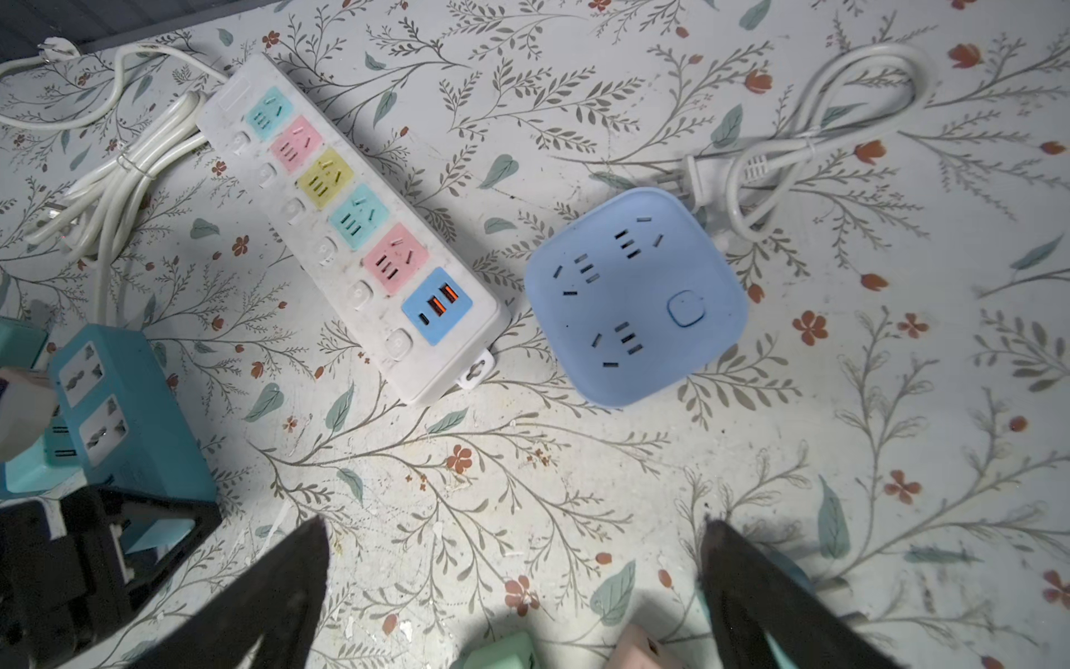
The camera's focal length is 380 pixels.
the blue square socket block at (637, 298) / the white power strip at (421, 312) distance: 12.2 centimetres
true width of the white power strip at (421, 312): 7.5 centimetres
the blue square socket block at (637, 298) breadth: 9.8 centimetres
